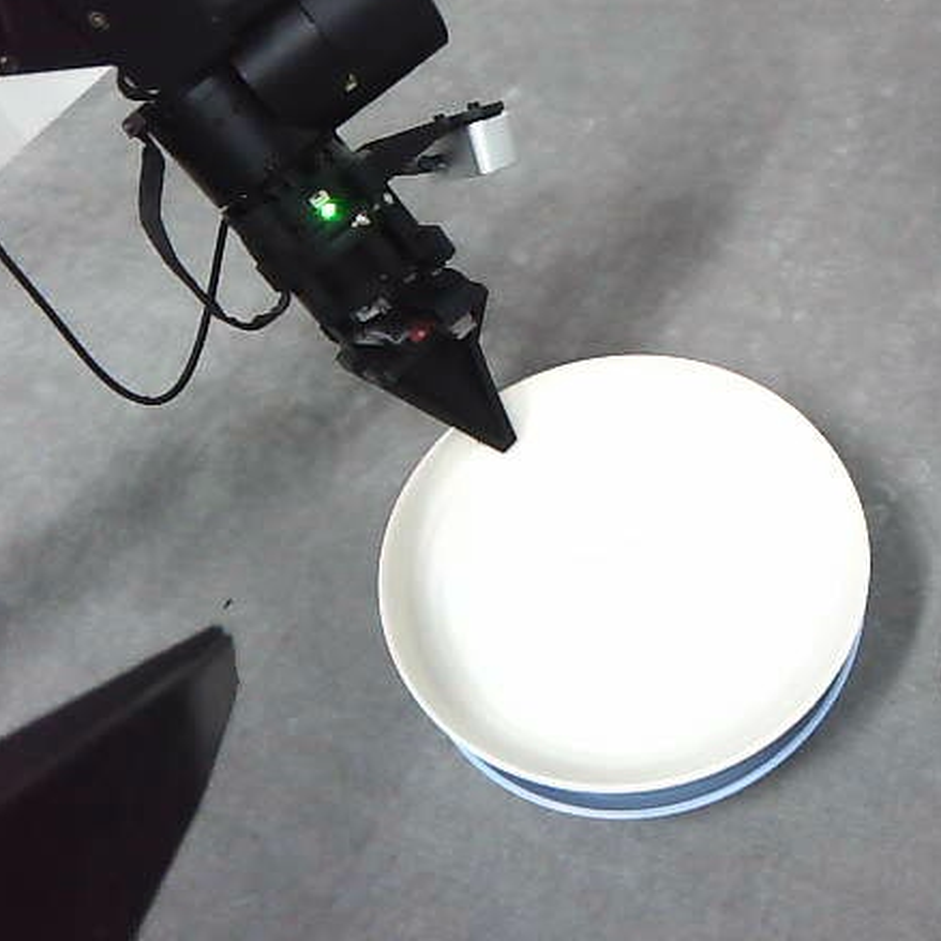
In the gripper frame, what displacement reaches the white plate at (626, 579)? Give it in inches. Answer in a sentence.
Move the gripper 0.6 inches right, 5.8 inches down and 10.6 inches forward.
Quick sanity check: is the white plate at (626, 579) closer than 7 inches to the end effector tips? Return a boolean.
False
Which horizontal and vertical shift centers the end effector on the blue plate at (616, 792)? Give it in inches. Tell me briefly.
0.4 inches right and 7.3 inches down, roughly.
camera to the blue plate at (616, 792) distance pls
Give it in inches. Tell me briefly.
Its depth is about 14.1 inches.
